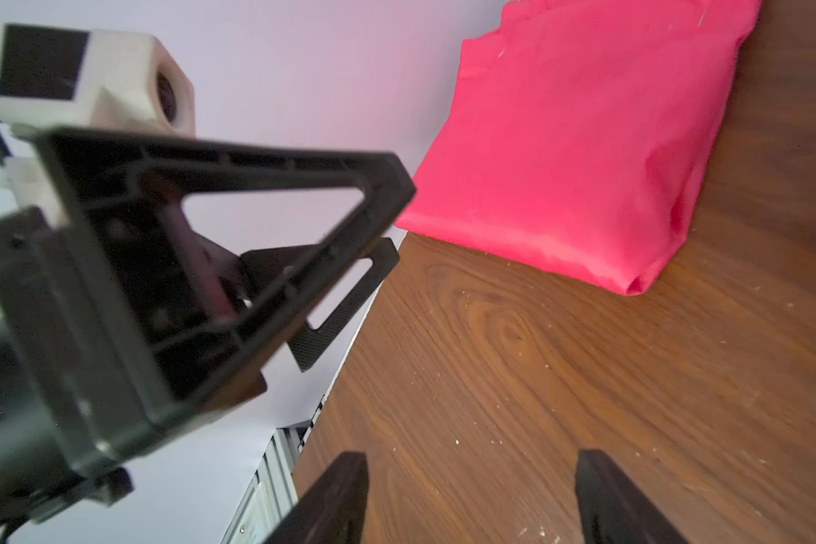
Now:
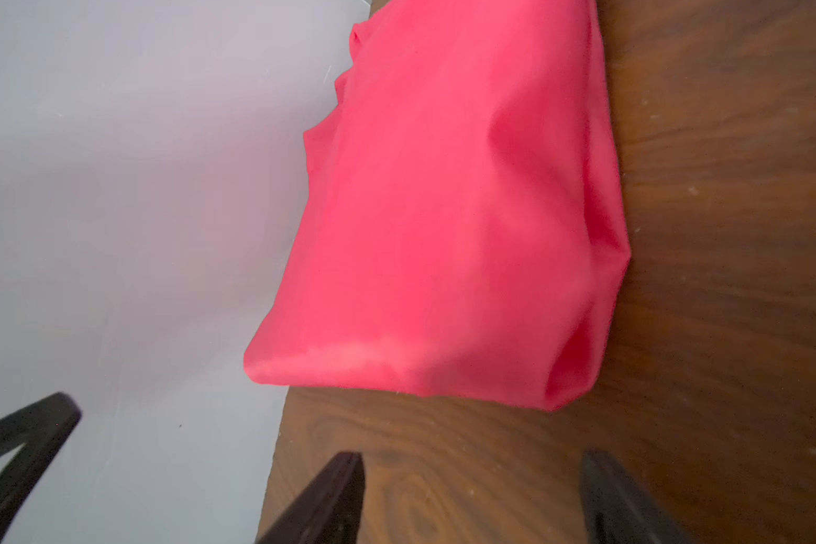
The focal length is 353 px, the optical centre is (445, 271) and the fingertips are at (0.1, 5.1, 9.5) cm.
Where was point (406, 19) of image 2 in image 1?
[596, 17]
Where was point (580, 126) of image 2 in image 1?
[689, 165]
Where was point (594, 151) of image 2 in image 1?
[690, 180]
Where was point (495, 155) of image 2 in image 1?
[640, 175]
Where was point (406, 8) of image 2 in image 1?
[597, 7]
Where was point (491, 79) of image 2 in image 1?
[656, 123]
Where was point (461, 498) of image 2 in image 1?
[542, 327]
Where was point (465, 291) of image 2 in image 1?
[603, 231]
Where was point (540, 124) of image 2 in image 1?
[670, 160]
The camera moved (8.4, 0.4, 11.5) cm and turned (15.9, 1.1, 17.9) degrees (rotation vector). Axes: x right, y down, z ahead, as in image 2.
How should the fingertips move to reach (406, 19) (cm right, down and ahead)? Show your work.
Same point in image 1: (596, 17)
Lens distortion: small, but non-square pixels can throw off triangulation
Depth ≈ 20.3 cm
Right of the camera ≈ -2.3 cm
Down from the camera ≈ -13.5 cm
Offset = (right, down, depth) - fingertips = (-2.3, -13.5, 20.3) - (0.1, 5.1, 9.5) = (-2.4, -18.6, 10.8) cm
Would closing now pinch that exact spot? no
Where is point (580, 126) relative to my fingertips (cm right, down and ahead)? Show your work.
Same point in image 1: (689, 165)
Lens distortion: small
Without the rotation = (689, 165) rotated by (-15.9, -1.1, -17.9) degrees = (637, 203)
Parallax in y = 203 - 126 = 77 px
Pixels from centre = 203 - 271 = -68 px
Depth = (focal length * move down - pixels from centre * move ahead) / parallax = (353 * 0.4 - (-68) * 11.5) / 77 = (141.2 - (-782)) / 77 = 923.2 / 77 = 12.0 cm
Right of the camera ≈ 4.6 cm
Down from the camera ≈ -4.6 cm
Offset = (right, down, depth) - fingertips = (4.6, -4.6, 12.0) - (0.1, 5.1, 9.5) = (4.5, -9.7, 2.5) cm
Would closing now pinch that exact spot? no
